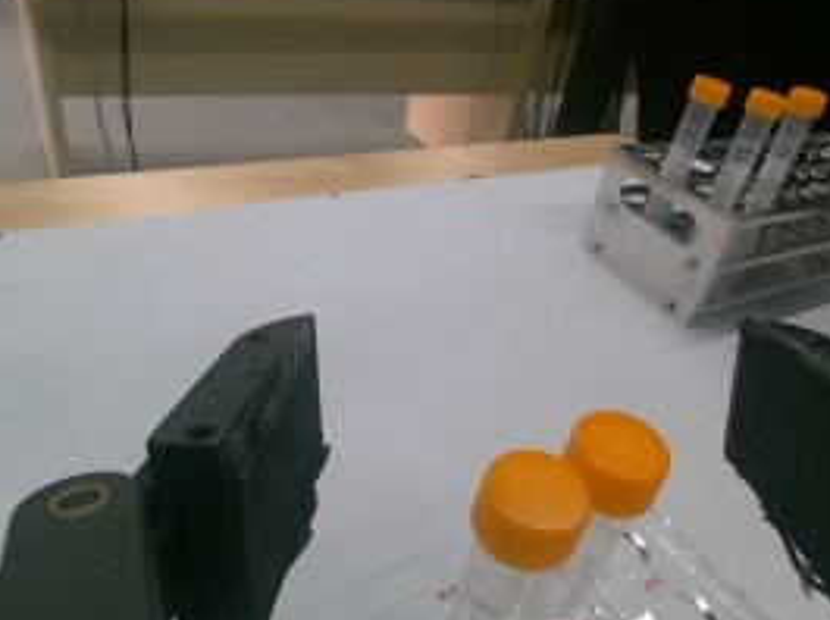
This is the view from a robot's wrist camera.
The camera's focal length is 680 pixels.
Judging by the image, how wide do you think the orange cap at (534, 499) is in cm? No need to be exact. 2 centimetres
